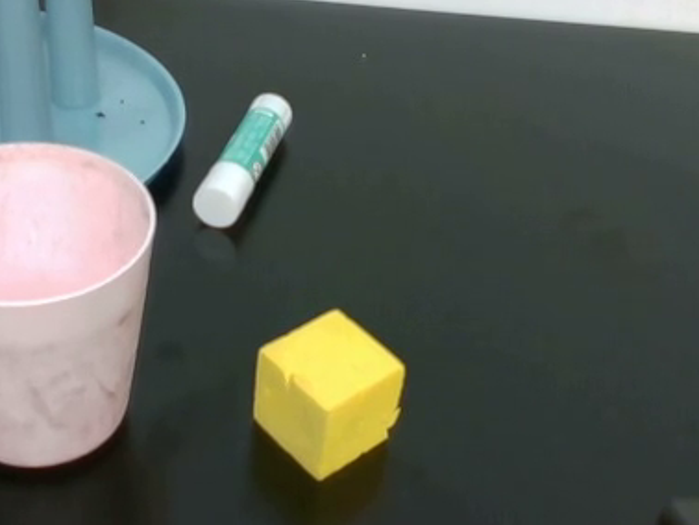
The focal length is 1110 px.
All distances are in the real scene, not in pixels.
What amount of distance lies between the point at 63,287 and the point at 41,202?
0.03m

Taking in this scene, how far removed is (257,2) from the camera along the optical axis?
0.60m

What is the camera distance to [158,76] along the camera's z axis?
20.18 inches

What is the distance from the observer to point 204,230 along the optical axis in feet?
1.47

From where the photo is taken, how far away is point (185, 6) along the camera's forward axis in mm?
585

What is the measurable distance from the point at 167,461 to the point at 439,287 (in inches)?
5.37

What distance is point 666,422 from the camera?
39.9cm

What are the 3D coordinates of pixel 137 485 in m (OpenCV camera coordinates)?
(-0.066, 0.070, 0.346)

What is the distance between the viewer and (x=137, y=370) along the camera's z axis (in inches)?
15.07

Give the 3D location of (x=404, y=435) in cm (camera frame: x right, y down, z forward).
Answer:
(1.8, 5.8, 37.8)

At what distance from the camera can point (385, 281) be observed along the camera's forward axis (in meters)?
0.44

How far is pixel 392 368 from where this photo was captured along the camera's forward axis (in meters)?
0.36

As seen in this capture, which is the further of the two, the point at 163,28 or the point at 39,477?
the point at 163,28

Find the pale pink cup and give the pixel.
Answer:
(28, 300)

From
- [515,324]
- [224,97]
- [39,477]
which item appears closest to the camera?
[39,477]

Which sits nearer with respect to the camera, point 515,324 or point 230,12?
point 515,324

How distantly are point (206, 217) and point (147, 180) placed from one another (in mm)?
32

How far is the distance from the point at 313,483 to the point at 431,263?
0.12m
